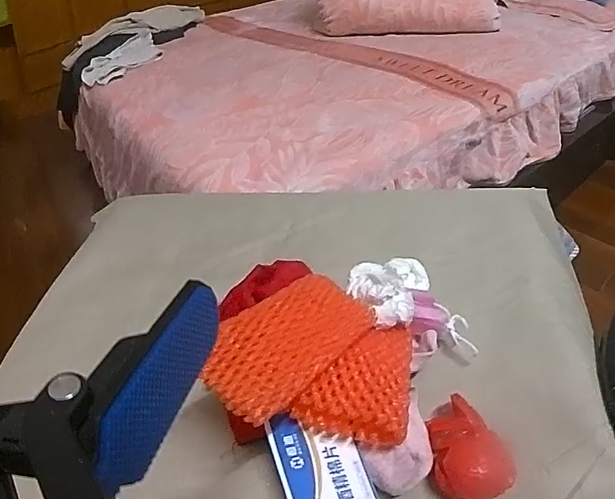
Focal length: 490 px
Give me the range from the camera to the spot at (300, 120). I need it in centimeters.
About 96.2 cm
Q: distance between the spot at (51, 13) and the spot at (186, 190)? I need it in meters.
About 2.604 m
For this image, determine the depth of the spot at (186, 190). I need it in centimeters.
About 82.5 cm
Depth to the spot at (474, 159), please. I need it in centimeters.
About 99.4 cm
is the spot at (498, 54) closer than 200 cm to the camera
Yes
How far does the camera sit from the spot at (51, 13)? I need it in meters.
About 2.536 m
